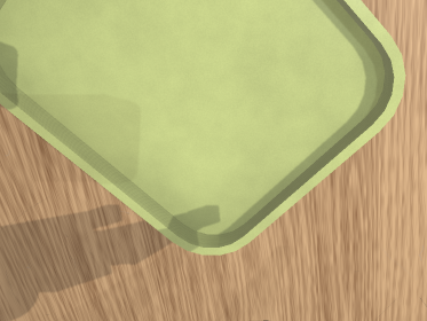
As the crow flies, the tray at <188, 82> to the surface at <133, 91> is 33 mm.
Of the surface at <281, 264> and the surface at <232, 98>, the camera is farther from the surface at <281, 264>.
Checking the surface at <38, 237> against the tray at <188, 82>, the farther from the camera turns out to be the surface at <38, 237>.
The surface at <4, 32> is at a depth of 219 mm.
